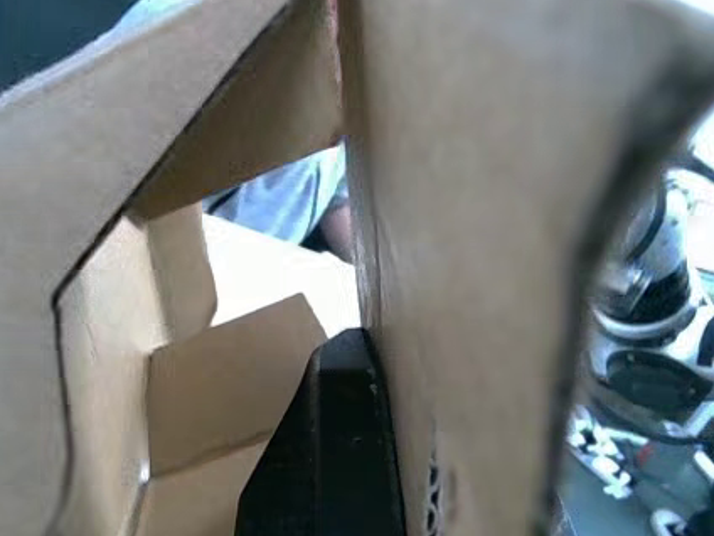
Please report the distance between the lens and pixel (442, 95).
around 2.3 in
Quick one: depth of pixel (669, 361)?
around 15.6 in
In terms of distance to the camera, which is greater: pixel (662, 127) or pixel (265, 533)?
pixel (265, 533)
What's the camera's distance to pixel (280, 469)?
around 2.6 in
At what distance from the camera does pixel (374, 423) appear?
around 2.7 in
